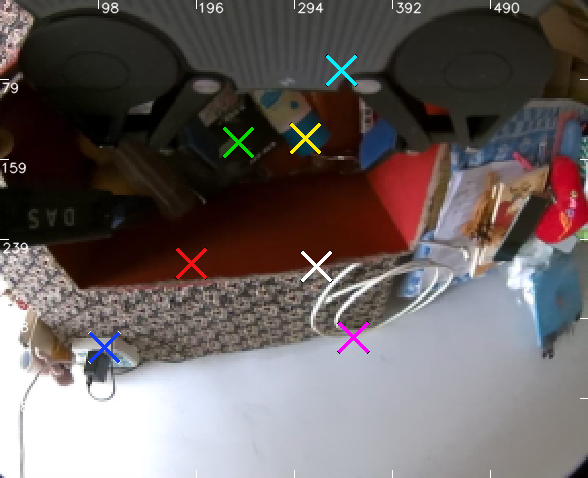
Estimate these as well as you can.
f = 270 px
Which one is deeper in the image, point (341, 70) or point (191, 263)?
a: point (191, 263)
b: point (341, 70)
a
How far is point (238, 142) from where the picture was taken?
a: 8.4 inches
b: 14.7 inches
a
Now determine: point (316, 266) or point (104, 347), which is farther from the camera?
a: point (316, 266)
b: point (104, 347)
b
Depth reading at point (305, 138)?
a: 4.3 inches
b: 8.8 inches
b
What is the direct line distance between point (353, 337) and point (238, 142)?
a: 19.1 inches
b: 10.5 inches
a
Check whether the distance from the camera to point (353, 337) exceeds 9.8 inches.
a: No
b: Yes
b
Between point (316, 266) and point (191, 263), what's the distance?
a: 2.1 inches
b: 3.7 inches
b
